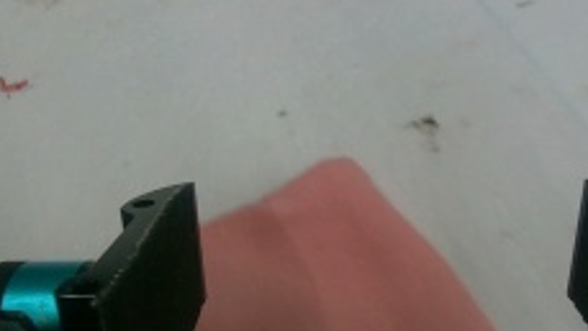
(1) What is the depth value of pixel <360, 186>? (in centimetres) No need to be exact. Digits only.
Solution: 16
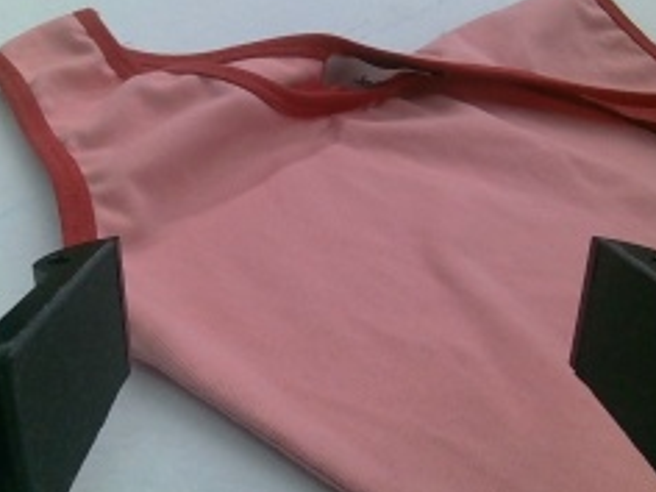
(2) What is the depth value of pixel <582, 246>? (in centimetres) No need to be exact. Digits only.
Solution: 21
